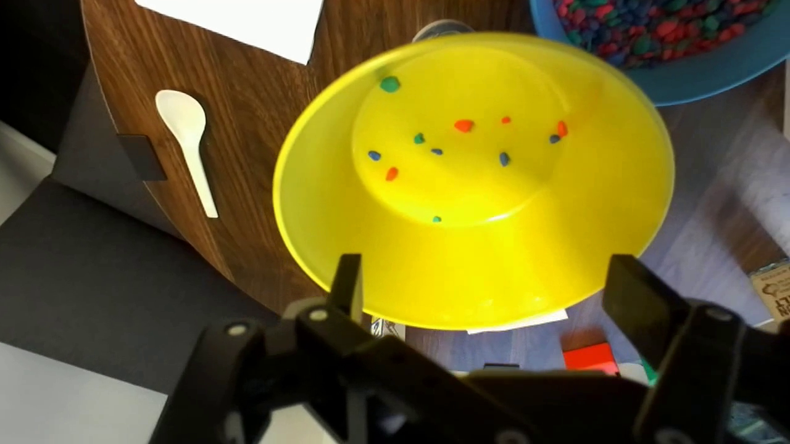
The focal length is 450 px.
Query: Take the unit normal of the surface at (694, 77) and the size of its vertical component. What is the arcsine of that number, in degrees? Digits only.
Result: 25
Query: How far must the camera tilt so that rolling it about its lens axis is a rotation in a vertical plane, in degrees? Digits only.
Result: 45
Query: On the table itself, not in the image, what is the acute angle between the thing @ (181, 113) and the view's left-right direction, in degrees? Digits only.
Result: 88
